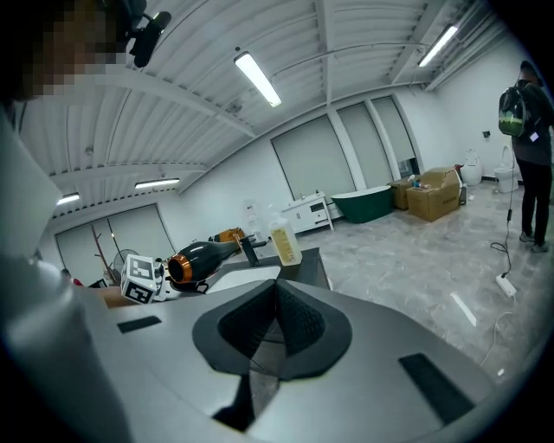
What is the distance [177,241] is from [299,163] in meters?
4.809

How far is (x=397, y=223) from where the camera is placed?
1776mm

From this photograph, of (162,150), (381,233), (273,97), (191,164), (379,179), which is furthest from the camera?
(191,164)

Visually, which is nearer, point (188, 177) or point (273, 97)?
point (273, 97)

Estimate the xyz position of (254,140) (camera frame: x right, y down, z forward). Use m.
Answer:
(-0.608, -2.091, 3.237)

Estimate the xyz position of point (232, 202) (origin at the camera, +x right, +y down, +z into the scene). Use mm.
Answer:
(-1373, -470, 3868)

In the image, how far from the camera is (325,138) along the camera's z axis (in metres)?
2.815

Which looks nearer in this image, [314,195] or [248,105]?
[248,105]

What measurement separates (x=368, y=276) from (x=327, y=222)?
164.5 cm

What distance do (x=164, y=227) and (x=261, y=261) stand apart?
16.020 ft

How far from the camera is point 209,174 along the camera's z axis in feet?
12.685

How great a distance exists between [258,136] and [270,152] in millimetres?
522

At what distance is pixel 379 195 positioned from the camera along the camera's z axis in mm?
2125

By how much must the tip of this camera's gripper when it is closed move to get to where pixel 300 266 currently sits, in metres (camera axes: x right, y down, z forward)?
(0.112, 0.169, 0.454)

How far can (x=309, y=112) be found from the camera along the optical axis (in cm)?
266.9

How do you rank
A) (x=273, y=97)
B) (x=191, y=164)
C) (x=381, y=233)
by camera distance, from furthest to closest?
(x=191, y=164) > (x=381, y=233) > (x=273, y=97)

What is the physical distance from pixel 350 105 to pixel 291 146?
1.843 metres

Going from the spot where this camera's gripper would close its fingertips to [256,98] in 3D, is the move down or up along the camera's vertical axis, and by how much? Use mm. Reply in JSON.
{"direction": "up", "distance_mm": 2196}

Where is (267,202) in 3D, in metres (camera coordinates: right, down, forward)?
(-0.258, -0.398, 3.565)

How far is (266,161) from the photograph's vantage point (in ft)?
10.852

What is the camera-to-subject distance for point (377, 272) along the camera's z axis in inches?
44.65

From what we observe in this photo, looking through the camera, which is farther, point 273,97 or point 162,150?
point 162,150

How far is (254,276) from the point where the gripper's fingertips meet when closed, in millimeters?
621

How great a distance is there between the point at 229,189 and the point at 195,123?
2155 mm

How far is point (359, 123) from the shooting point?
246.3cm

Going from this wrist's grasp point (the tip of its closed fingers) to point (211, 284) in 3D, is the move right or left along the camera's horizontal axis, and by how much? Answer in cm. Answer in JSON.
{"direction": "left", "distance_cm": 40.1}

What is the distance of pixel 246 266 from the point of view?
0.804 metres
